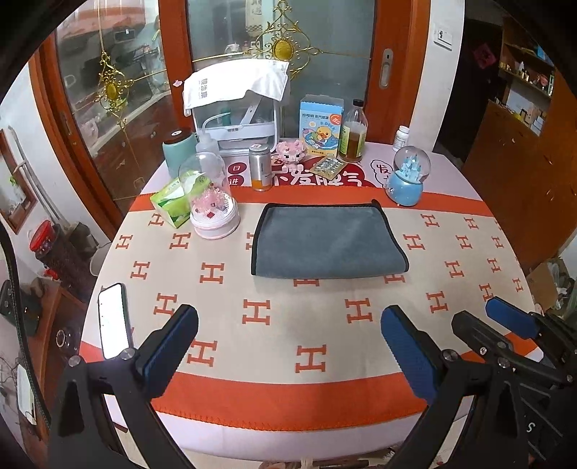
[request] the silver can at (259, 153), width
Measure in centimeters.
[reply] 5.1 centimeters
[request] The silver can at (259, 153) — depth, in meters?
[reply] 0.474 meters
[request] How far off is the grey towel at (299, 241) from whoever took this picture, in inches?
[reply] 17.1 inches
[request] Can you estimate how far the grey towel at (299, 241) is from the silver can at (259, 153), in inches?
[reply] 8.7 inches
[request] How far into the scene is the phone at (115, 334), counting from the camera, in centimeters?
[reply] 30.3 centimeters
